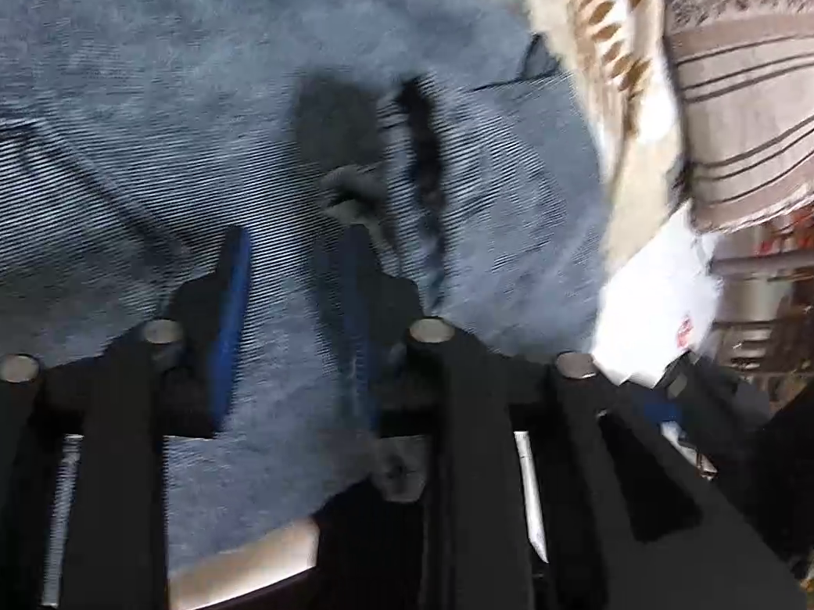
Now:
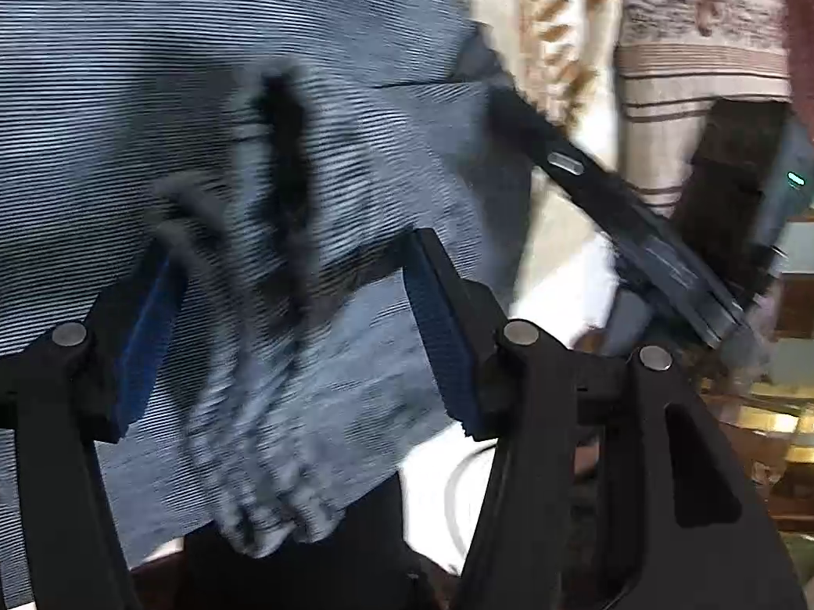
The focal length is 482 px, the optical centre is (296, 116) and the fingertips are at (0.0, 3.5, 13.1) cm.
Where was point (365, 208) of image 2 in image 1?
[478, 173]
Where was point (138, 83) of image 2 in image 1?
[302, 105]
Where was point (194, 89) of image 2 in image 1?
[342, 107]
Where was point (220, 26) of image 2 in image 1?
[355, 59]
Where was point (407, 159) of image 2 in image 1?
[501, 141]
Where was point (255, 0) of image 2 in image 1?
[375, 37]
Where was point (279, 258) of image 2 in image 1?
[425, 209]
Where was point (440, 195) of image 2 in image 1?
[529, 171]
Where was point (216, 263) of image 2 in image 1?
[378, 222]
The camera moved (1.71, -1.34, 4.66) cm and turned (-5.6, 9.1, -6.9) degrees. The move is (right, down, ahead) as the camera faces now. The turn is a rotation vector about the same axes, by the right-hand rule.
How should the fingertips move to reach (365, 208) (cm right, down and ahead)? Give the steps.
Same point in image 1: (478, 173)
Lens distortion: small
Corrected for the turn = (478, 173) rotated by (5.6, -9.1, 6.9) degrees = (389, 140)
Disparity in y = 140 − 208 = -68 px
Pixels from centre = 140 − 116 = 24 px
Depth = (focal length × move down − pixels from centre × move ahead) / disparity = (482 × (-1.34) − 24 × 4.66) / (-68) = (-645.88 − 111.84) / (-68) = -757.72 / (-68) = 11.1 cm
Right of the camera = (x − centre x) × depth / focal length = (365 − 296) × 11.1 / 482 = 1.6 cm
Down from the camera = (y − centre y) × depth / focal length = (208 − 116) × 11.1 / 482 = 2.1 cm
From the fingertips = (right, down, depth) − fingertips = (1.6, 2.1, 11.1) − (0.0, 3.5, 13.1) = (1.6, -1.4, -2.0) cm
Would the fingertips close on that exact spot? no
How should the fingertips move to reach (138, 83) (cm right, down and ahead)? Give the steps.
Same point in image 1: (302, 105)
Lens distortion: small
Corrected for the turn = (302, 105) rotated by (5.6, -9.1, 6.9) degrees = (229, 53)
Disparity in x = 229 − 138 = 91 px
Pixels from centre = 229 − 296 = -67 px
Depth = (focal length × move right − pixels from centre × move ahead) / disparity = (482 × 1.71 − (-67) × 4.66) / 91 = (824.22 − (-312.22)) / 91 = 1136.44 / 91 = 12.5 cm
Right of the camera = (x − centre x) × depth / focal length = (138 − 296) × 12.5 / 482 = -4.1 cm
Down from the camera = (y − centre y) × depth / focal length = (83 − 116) × 12.5 / 482 = -0.9 cm
From the fingertips = (right, down, depth) − fingertips = (-4.1, -0.9, 12.5) − (0.0, 3.5, 13.1) = (-4.1, -4.4, -0.6) cm
Would the fingertips close on that exact spot? no
